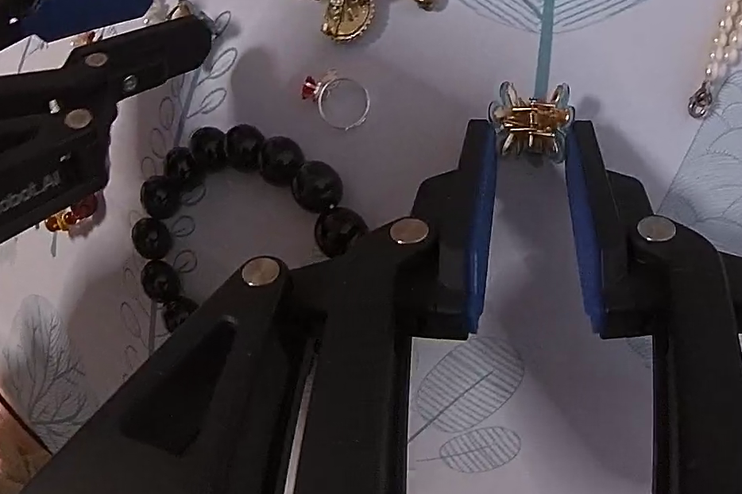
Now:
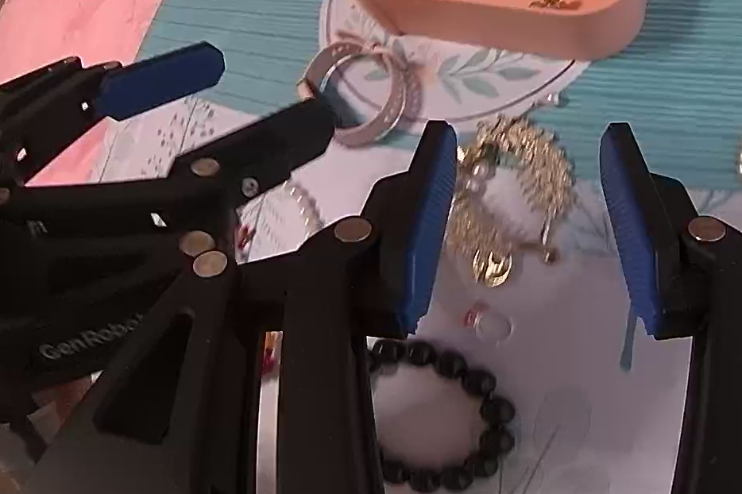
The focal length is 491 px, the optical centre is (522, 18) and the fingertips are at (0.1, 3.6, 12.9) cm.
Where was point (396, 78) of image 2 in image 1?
out of view
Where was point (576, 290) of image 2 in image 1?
[459, 41]
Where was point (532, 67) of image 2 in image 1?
out of view
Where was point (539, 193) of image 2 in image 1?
out of view
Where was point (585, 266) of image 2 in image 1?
[473, 10]
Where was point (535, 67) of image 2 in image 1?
out of view
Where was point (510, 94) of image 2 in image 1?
out of view
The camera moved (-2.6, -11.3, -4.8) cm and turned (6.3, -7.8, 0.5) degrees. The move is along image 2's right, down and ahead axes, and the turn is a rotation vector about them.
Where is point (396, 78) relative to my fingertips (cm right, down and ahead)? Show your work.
Match in image 1: out of view, so can't triangulate
Depth ≈ 30.7 cm
Right of the camera ≈ -8.2 cm
Down from the camera ≈ 3.9 cm
Offset = (right, down, depth) - fingertips = (-8.2, 3.9, 30.7) - (0.1, 3.6, 12.9) = (-8.3, 0.3, 17.8) cm
Is that point where the fingertips would close? no
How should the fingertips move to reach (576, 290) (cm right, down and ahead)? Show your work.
Match in image 1: (459, 41)
Lens distortion: too large to triangulate
Depth ≈ 22.6 cm
Right of the camera ≈ 2.8 cm
Down from the camera ≈ 14.1 cm
Offset = (right, down, depth) - fingertips = (2.8, 14.1, 22.6) - (0.1, 3.6, 12.9) = (2.7, 10.5, 9.7) cm
Is that point where the fingertips would close? no
